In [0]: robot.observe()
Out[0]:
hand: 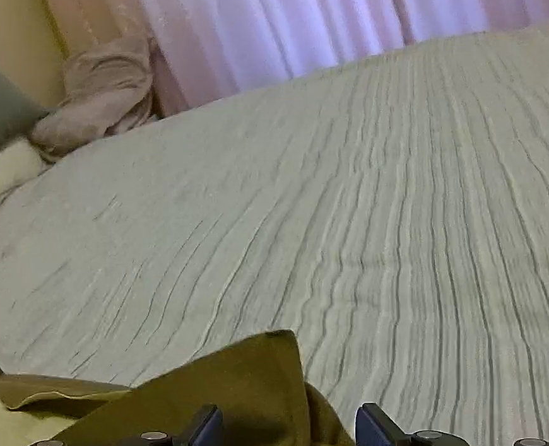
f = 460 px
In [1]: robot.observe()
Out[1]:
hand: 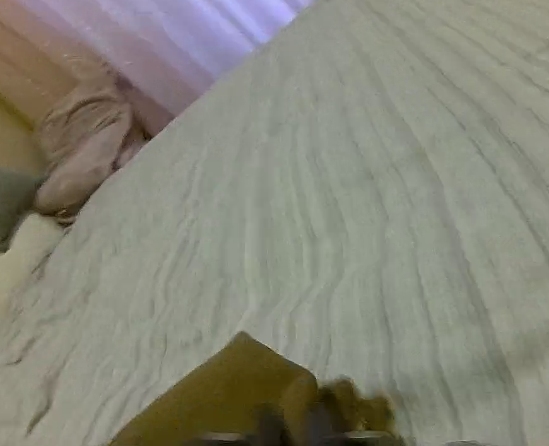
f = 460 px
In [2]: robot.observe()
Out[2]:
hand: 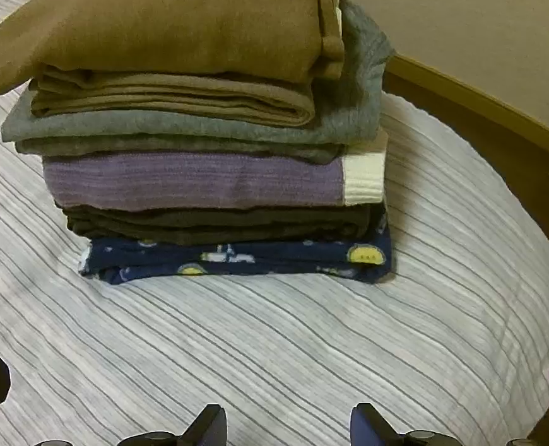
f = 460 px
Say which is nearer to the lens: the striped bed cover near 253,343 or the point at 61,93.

point at 61,93

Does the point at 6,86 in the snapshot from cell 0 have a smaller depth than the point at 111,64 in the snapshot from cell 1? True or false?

true

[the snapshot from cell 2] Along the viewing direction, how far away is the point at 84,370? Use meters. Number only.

0.41

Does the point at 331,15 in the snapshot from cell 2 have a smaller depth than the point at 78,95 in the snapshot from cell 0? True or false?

true

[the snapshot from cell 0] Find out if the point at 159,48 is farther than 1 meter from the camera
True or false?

true

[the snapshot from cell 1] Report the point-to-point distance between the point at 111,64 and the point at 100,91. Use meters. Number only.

0.13

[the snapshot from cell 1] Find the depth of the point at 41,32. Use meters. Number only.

1.52

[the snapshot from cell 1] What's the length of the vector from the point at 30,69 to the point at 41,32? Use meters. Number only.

0.16

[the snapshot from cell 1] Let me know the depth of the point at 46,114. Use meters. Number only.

1.69

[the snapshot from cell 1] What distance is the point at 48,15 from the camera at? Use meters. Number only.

1.49

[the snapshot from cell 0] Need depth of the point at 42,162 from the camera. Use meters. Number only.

1.44

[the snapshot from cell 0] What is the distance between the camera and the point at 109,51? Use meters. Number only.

1.59

